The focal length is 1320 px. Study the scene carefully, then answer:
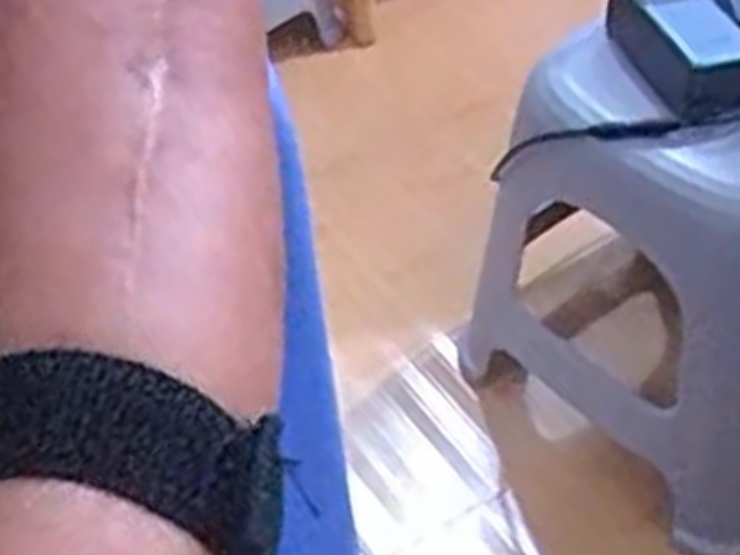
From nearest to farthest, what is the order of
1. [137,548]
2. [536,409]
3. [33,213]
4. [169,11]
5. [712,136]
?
1. [137,548]
2. [33,213]
3. [169,11]
4. [712,136]
5. [536,409]

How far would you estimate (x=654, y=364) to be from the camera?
117.9cm

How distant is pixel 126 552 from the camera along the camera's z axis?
0.656 ft

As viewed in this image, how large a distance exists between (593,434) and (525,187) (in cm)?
20.5

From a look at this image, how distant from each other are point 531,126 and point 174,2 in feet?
2.343

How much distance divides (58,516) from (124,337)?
0.104ft

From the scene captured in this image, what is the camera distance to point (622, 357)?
1.204 metres

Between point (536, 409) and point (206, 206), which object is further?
point (536, 409)

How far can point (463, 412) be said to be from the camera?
1109mm

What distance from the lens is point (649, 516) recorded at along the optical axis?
1000 millimetres

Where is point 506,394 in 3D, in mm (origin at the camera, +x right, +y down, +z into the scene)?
(114, 97, 1100)

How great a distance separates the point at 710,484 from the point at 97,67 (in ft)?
2.512

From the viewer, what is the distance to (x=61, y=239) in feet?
0.755

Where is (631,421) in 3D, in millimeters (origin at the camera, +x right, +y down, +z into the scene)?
(196, 108, 987)

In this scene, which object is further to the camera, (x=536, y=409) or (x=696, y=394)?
(x=536, y=409)

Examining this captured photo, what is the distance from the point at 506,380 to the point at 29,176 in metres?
0.876

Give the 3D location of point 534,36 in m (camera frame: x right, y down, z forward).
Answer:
(0.224, -0.328, 1.777)

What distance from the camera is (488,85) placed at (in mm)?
1816

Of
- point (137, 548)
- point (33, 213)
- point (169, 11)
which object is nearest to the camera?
point (137, 548)

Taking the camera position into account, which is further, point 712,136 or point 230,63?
point 712,136

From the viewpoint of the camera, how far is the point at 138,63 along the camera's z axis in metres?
0.253

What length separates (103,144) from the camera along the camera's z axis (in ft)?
0.795
